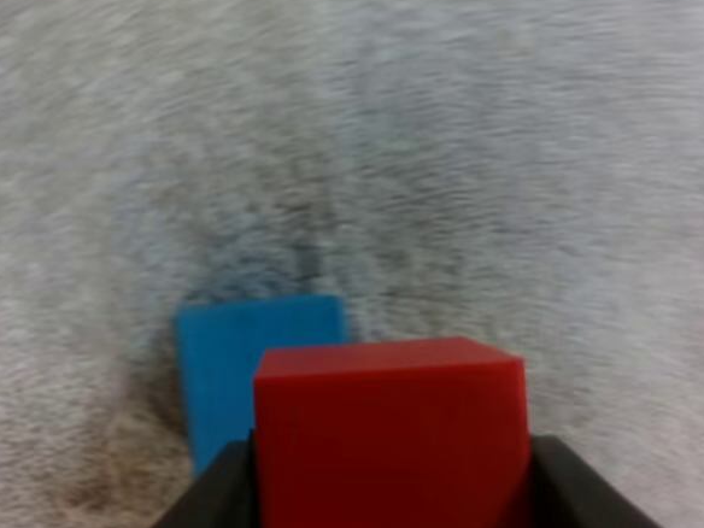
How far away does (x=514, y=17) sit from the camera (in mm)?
229

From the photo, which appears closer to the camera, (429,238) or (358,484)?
(358,484)

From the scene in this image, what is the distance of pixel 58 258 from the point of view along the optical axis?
0.622 feet

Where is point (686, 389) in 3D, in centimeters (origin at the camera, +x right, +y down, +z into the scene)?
(11.0, 4.2, 24.3)

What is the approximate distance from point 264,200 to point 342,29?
0.055 metres

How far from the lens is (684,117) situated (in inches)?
9.65

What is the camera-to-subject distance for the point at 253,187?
204mm

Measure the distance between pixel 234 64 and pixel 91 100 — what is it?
39mm

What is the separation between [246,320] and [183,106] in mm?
67

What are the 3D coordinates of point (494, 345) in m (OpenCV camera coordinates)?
(0.044, 0.025, 0.224)

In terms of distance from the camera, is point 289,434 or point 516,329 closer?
point 289,434

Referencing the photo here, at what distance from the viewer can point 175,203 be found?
7.81 inches

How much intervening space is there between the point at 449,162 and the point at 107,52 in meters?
0.100

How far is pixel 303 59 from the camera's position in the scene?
0.688 ft

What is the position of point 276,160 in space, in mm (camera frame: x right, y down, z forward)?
(-21, -29, 206)

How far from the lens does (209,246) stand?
0.657 ft

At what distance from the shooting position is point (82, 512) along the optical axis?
189 millimetres

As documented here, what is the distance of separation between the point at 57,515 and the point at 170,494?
0.028 meters

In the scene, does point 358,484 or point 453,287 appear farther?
point 453,287

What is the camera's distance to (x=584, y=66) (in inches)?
9.25

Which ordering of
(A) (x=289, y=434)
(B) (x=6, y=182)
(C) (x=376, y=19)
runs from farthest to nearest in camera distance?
(C) (x=376, y=19) → (B) (x=6, y=182) → (A) (x=289, y=434)

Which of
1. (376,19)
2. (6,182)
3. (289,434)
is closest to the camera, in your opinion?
(289,434)
